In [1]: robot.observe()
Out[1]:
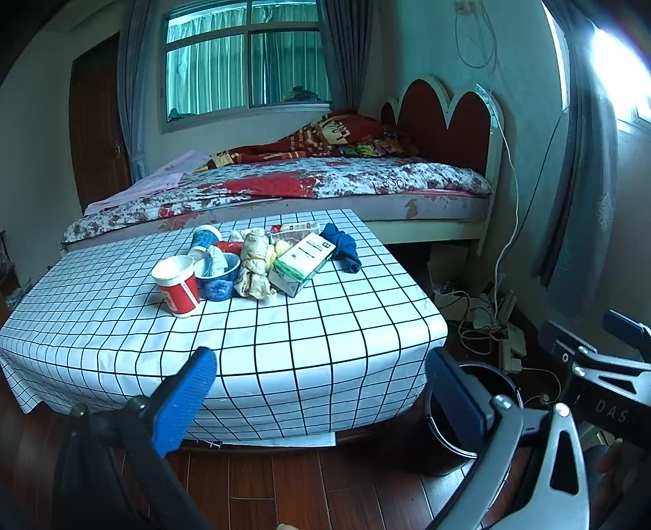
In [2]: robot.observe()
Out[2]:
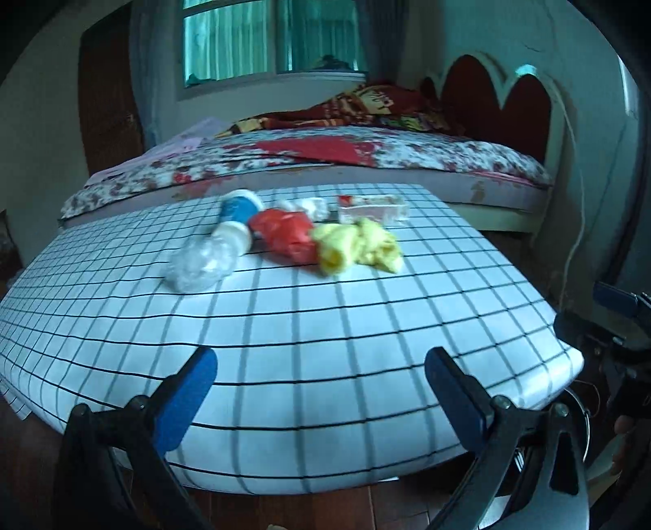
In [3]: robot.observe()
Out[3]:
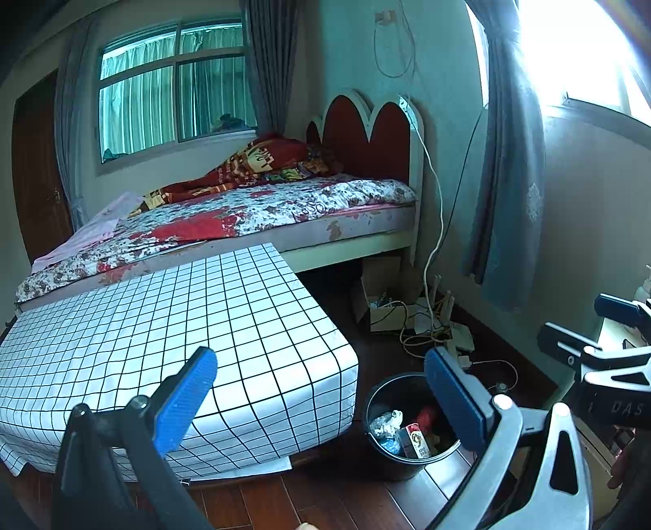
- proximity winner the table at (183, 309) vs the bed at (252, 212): the table
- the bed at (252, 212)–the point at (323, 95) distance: 147.0 cm
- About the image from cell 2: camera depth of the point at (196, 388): 8.7 cm
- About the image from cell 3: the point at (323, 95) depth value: 159.6 cm
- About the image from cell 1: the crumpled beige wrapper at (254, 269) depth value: 36.9 cm
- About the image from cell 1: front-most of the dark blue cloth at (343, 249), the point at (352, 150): the dark blue cloth at (343, 249)
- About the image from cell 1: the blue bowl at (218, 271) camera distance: 37.4 cm
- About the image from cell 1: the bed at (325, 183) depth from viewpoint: 77.4 cm
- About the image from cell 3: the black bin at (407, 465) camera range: 33.9 cm
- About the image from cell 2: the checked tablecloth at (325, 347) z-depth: 20.2 cm
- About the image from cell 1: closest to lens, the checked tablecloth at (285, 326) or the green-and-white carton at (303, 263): the checked tablecloth
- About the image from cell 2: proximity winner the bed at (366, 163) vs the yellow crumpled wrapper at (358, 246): the yellow crumpled wrapper
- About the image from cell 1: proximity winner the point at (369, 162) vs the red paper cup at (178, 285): the red paper cup at (178, 285)
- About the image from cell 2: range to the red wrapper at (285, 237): 27.6 cm
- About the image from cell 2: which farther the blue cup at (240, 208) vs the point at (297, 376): the blue cup at (240, 208)
